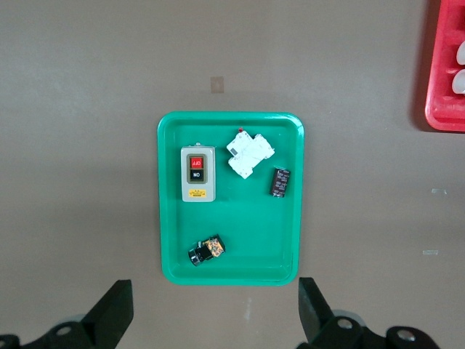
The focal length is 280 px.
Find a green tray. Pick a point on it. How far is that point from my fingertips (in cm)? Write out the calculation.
Where the fingertips would meet: pixel (217, 284), depth ≈ 16.4 cm
Green tray: pixel (257, 225), depth ≈ 55.7 cm
Forward = object depth - fingertip depth = 55.7 - 16.4 = 39.3 cm
Right of the fingertips ≈ 5.5 cm
Down from the fingertips ≈ 3.1 cm
Total distance = sqrt(forward^2 + right^2 + down^2) = sqrt(39.3^2 + 5.5^2 + 3.1^2) = 39.8 cm
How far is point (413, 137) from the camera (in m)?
0.53
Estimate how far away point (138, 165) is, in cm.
54.1
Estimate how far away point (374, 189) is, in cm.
54.6
